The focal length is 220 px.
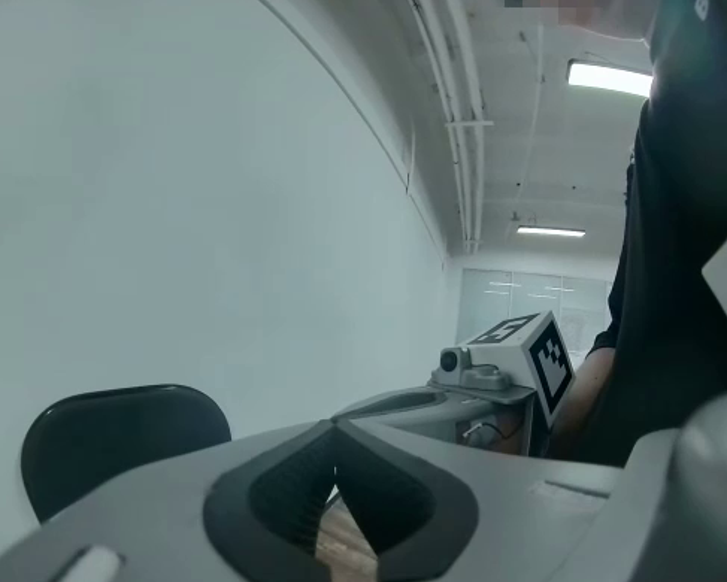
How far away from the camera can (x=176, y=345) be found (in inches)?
14.51

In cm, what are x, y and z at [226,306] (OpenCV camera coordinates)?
(-32.7, 3.4, 47.8)

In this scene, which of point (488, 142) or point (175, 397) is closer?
point (175, 397)

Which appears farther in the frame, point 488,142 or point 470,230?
point 470,230

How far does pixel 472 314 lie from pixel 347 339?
4.18 metres

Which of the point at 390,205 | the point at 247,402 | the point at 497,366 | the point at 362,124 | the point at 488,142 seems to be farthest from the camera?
the point at 488,142

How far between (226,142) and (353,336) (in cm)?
89.4

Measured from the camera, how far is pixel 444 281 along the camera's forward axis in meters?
3.71

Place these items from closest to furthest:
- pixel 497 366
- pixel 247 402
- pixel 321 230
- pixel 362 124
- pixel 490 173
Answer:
pixel 497 366, pixel 247 402, pixel 321 230, pixel 362 124, pixel 490 173

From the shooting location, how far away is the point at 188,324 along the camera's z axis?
395 millimetres

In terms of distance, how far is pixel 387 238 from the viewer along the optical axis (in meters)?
1.37

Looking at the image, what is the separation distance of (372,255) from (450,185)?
262.9 cm

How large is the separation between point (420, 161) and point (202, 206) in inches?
81.46

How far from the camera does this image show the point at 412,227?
1.85 m

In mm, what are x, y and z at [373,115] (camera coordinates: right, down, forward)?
(83, -989, 1122)

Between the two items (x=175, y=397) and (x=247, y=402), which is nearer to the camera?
(x=175, y=397)

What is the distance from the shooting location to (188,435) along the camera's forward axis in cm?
33.1

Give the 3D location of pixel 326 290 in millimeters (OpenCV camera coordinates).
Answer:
(-141, -4, 844)

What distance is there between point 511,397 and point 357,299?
37.86 inches

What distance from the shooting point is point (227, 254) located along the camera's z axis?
0.48 m

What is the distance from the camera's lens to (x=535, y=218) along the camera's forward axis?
12.419ft

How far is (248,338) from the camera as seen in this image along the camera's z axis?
53.8cm

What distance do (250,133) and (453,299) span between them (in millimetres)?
4455
